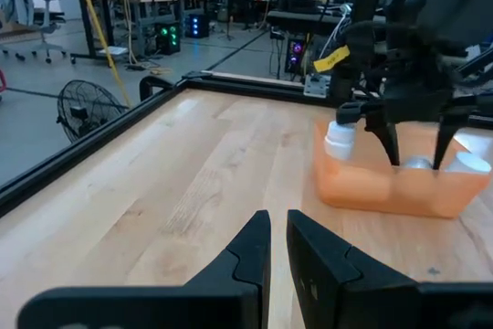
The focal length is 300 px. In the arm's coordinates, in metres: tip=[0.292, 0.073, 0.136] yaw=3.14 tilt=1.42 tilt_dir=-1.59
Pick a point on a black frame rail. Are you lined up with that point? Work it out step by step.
Black frame rail: at (65, 160)
Going straight down, the gripper lands: below the image
Error right in the image ≈ -0.240 m
Error up in the image ≈ 0.251 m
Image right, in the arm's axes = (cos(yaw), sin(yaw)) = (cos(3.14), sin(3.14)) = (-1.000, 0.002)
Image up, in the arm's axes = (-sin(yaw), cos(yaw)) = (-0.002, -1.000)
Move = error right * image right + error up * image up = -0.240 * (-1.000, 0.002) + 0.251 * (-0.002, -1.000) = (0.239, -0.251) m
New position = tip + move = (0.292, 0.073) + (0.239, -0.251) = (0.531, -0.178) m
Distance to move = sqrt(0.239^2 + (-0.251)^2) = 0.347 m
Lined up (within 0.02 m)? 0.347 >= 0.02, so no
